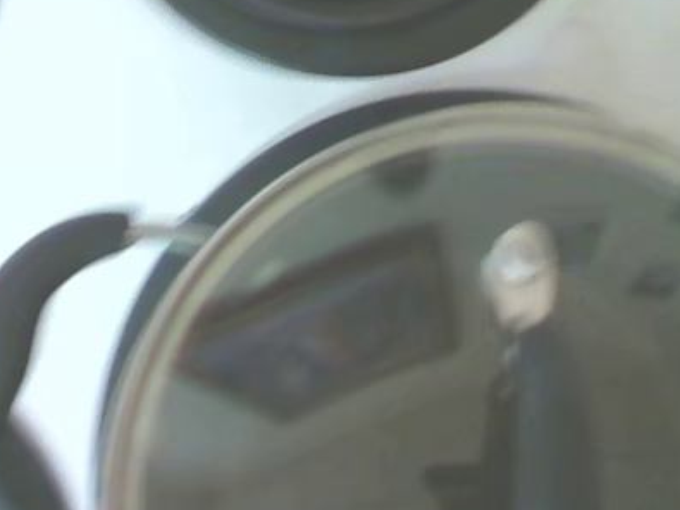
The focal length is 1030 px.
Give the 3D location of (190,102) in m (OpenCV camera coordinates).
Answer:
(-0.053, -0.054, 0.361)

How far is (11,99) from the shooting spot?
35.8 cm

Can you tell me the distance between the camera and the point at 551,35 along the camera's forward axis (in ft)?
1.225

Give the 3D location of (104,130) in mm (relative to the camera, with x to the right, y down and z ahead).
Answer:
(-83, -44, 358)

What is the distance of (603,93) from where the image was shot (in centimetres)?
37.2

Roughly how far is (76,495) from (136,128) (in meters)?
0.127

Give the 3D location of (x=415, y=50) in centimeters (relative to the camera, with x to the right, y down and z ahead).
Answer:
(2.7, -7.2, 36.7)

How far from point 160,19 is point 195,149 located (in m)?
0.048

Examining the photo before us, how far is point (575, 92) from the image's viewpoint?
1.219 feet

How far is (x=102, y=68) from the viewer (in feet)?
1.185

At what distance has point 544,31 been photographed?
1.225 feet

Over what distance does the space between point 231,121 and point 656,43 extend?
153mm

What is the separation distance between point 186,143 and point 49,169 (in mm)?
49

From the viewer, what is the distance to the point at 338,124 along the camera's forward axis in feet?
1.153

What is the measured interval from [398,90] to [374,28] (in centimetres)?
2.3

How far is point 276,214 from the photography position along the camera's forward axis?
0.231 meters

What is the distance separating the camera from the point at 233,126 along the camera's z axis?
36.1cm

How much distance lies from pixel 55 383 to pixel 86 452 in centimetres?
2.5
